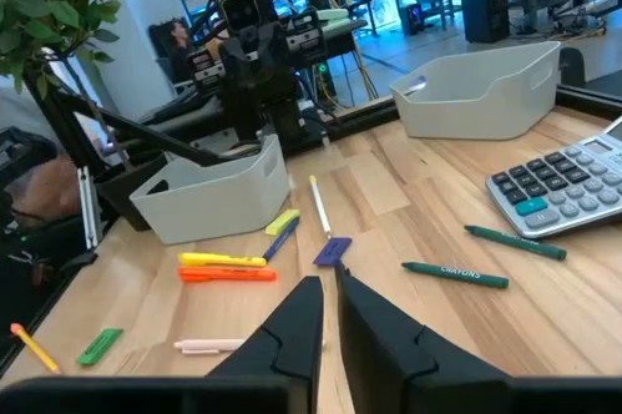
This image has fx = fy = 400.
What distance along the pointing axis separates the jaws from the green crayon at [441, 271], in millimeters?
201 mm in the pointing direction.
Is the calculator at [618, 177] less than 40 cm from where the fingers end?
Yes
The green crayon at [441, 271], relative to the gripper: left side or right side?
Right, no doubt.
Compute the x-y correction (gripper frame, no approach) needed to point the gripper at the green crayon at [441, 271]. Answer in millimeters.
Go 108 mm to the right and 97 mm down.
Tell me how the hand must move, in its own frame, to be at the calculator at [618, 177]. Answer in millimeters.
Using the gripper's own axes, the move from the fingertips to the calculator at [618, 177] is 252 mm to the right, 23 mm down and 223 mm forward.
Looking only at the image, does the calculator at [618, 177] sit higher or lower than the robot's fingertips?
The calculator at [618, 177] is higher in the image.
